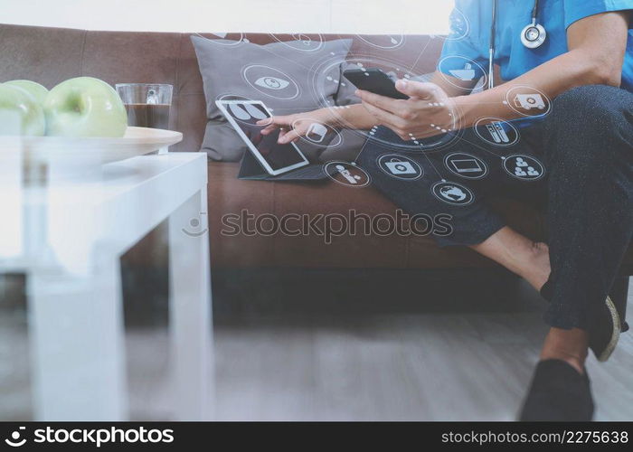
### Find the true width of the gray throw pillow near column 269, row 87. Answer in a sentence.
Side to side, the width of the gray throw pillow near column 269, row 87 is about 1.3 ft.

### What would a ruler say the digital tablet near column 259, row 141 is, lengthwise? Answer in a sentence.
The longest measurement of the digital tablet near column 259, row 141 is around 0.8 ft.

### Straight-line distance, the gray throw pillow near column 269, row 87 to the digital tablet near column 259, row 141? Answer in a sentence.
The distance of the gray throw pillow near column 269, row 87 from the digital tablet near column 259, row 141 is about 0.5 ft.

